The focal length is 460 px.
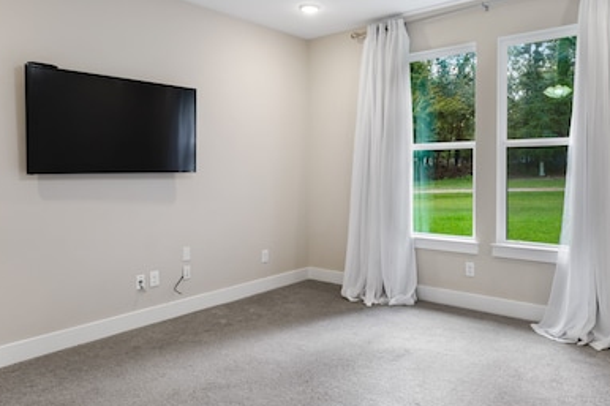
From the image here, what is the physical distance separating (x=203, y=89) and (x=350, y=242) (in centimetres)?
204

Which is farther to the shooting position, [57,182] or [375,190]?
[375,190]

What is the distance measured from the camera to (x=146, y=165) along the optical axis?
3.81 metres

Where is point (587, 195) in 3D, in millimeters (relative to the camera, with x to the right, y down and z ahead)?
(2071, -58, 3143)

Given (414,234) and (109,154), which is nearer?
(109,154)

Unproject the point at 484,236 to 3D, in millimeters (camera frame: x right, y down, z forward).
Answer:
(1602, 288, 3943)

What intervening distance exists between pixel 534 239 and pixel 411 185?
4.06 ft

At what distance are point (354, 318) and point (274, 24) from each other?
2999mm

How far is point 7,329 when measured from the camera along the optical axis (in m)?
3.30

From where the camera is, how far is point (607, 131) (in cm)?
302

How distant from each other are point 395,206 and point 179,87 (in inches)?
87.8

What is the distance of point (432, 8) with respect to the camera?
13.1 ft

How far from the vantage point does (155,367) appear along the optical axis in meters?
3.17

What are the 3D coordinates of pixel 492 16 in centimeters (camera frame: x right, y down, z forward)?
(165, -164, 372)

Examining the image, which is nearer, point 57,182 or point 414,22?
point 57,182

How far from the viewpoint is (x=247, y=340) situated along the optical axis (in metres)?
3.56

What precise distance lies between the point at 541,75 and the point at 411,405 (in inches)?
110

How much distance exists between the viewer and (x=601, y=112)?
3.05 meters

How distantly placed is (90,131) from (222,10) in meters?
1.69

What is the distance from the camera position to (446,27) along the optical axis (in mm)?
4038

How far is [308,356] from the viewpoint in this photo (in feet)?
10.6
